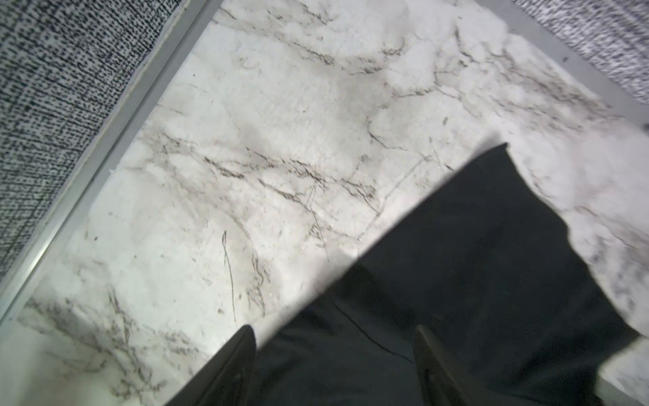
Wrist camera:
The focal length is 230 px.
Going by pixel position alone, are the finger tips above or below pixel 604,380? above
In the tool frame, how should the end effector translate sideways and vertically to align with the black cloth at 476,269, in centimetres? right by 10.7 centimetres, then down by 2.6 centimetres
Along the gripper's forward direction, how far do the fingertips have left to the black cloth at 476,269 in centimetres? 6.8 centimetres
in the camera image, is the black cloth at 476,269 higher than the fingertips yes
